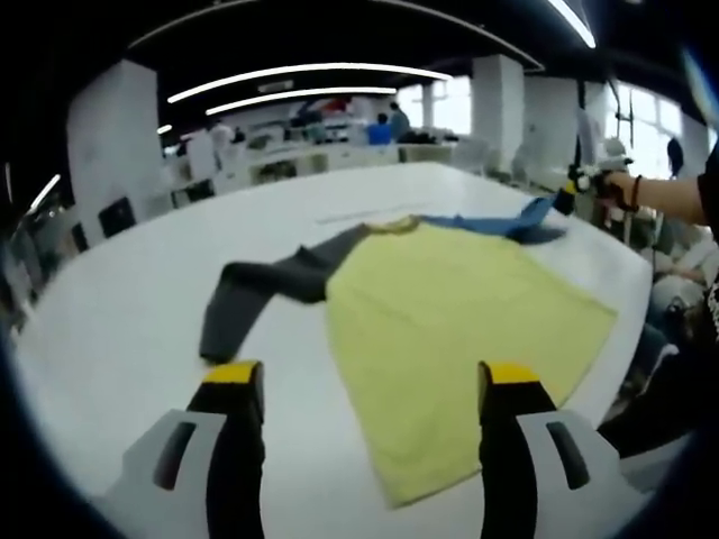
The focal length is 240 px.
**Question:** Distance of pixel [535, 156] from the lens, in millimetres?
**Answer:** 3506 millimetres

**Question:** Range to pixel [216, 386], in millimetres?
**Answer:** 75 millimetres

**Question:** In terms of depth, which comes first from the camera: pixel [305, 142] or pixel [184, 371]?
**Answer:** Pixel [184, 371]

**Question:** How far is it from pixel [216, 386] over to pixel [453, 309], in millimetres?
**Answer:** 252 millimetres

